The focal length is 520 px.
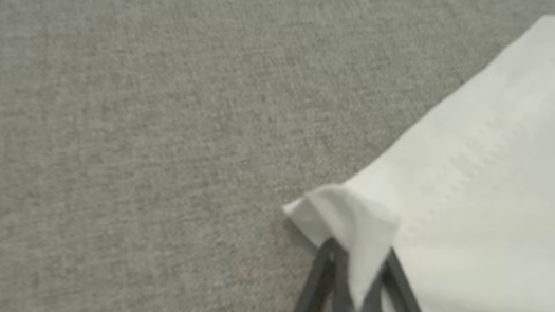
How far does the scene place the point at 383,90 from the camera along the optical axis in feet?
0.453

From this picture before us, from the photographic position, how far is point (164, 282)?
103 millimetres

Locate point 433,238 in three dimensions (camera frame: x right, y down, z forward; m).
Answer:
(0.032, 0.017, 0.101)

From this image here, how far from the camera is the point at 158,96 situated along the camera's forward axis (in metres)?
0.136

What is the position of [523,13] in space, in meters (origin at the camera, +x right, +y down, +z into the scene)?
(0.081, -0.048, 0.163)

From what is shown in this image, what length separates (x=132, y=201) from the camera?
11.5 centimetres

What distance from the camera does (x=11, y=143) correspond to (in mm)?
126

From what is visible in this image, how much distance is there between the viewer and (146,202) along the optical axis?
115 millimetres

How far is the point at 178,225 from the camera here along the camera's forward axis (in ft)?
0.364

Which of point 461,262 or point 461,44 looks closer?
point 461,262

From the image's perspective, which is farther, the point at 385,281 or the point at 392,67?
the point at 392,67

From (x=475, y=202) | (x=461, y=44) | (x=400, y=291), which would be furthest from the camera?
(x=461, y=44)

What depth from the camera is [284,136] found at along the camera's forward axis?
5.02 inches

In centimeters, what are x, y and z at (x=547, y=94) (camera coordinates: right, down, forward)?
(6.4, -1.5, 11.6)

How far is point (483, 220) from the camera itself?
10.2 cm

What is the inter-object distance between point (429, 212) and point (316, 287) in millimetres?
33

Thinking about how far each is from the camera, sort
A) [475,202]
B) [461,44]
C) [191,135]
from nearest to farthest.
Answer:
[475,202], [191,135], [461,44]

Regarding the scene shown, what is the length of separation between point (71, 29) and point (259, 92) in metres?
0.056

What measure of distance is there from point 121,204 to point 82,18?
0.067 meters

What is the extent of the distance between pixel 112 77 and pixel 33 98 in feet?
0.061

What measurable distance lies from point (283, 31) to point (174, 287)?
0.273ft

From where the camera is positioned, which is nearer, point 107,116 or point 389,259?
point 389,259
